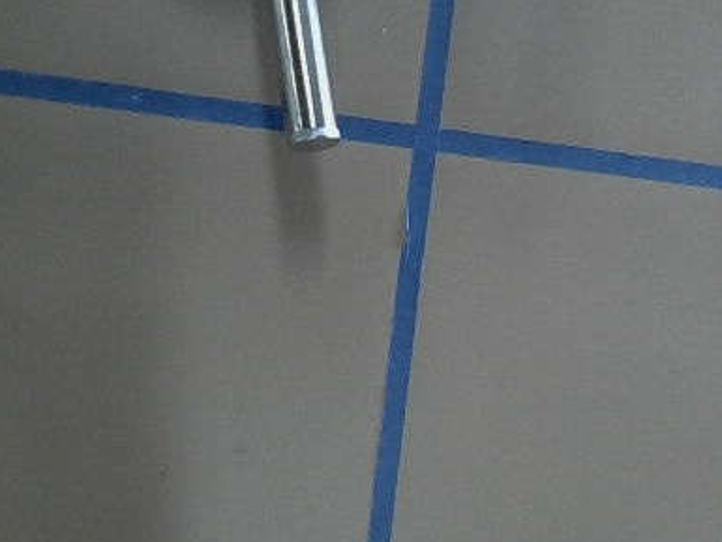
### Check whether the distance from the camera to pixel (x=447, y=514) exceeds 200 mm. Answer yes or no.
Yes.

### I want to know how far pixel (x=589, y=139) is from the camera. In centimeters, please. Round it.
The camera is 37 cm from pixel (x=589, y=139).

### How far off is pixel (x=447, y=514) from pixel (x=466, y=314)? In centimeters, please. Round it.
9 cm or so.

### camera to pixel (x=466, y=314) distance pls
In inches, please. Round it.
I'd say 15 in.

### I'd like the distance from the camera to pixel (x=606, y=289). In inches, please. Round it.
About 15 in from the camera.

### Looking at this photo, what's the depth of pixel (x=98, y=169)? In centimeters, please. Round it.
Maybe 36 cm.

